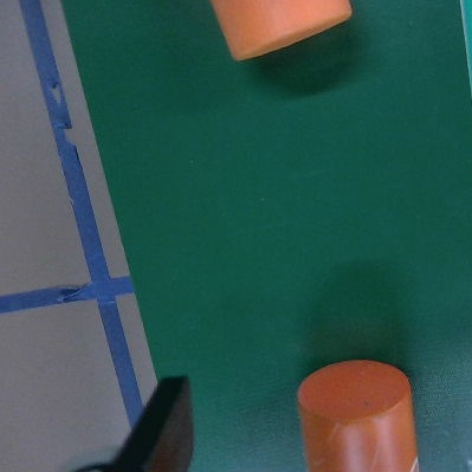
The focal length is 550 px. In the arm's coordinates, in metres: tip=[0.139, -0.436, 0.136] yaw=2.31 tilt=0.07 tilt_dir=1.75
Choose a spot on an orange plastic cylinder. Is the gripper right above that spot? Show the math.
Orange plastic cylinder: pixel (355, 403)
Where the gripper would land: (332, 299)
Gap right in the picture ≈ 0.005 m
Gap up in the picture ≈ -0.027 m
Picture right, in the arm's axes = (cos(yaw), sin(yaw)) = (cos(2.31), sin(2.31)) = (-0.674, 0.739)
Picture up, in the arm's axes = (-sin(yaw), cos(yaw)) = (-0.739, -0.674)
Move = gap right × picture right + gap up × picture up = 0.005 × (-0.674, 0.739) + (-0.027) × (-0.739, -0.674) = (0.017, 0.022) m
Target = tip + move = (0.139, -0.436) + (0.017, 0.022) = (0.156, -0.414) m
Distance to move = √(0.017² + 0.022²) = 0.028 m
Lined up (within 0.02 m)? 0.028 ≥ 0.02, so no
